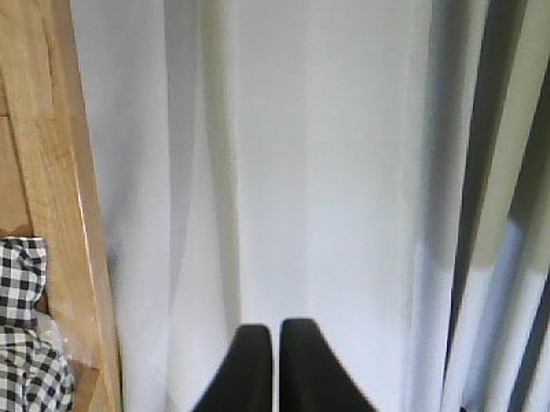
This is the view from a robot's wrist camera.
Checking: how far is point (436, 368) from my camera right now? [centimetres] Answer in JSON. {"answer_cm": 111.9}
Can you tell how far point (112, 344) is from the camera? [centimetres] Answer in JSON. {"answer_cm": 88.8}
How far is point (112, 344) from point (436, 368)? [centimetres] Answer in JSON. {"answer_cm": 53.5}
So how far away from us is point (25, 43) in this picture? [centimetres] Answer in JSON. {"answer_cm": 66.5}
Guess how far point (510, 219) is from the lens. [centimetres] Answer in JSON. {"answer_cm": 103.2}
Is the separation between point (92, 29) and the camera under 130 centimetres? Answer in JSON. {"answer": true}
